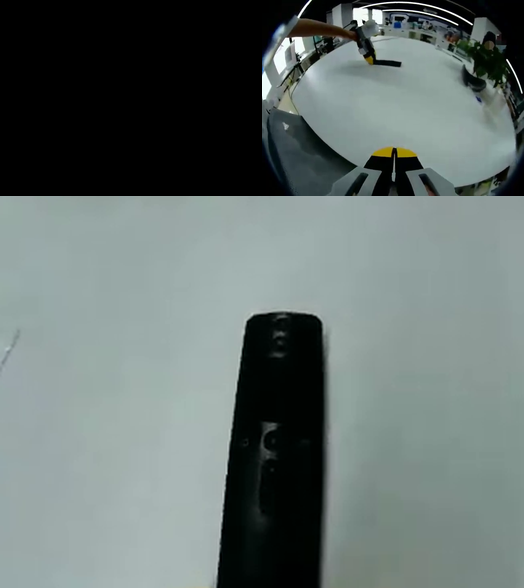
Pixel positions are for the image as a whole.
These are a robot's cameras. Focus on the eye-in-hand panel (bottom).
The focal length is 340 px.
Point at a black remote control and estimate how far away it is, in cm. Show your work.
Pixel: (271, 478)
Opposite edges: (227, 482), (323, 491)
Apparent size = √((323 − 227)² + (491 − 482)²) = 96 px
True size ≈ 3.6 cm
Depth = focal length × true size / apparent size = 340 × 3.6 / 96 = 12.8 cm
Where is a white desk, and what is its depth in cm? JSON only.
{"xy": [494, 382], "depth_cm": 16.2}
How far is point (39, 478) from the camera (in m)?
0.148
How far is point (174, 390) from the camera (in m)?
0.163
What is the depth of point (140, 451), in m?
0.152
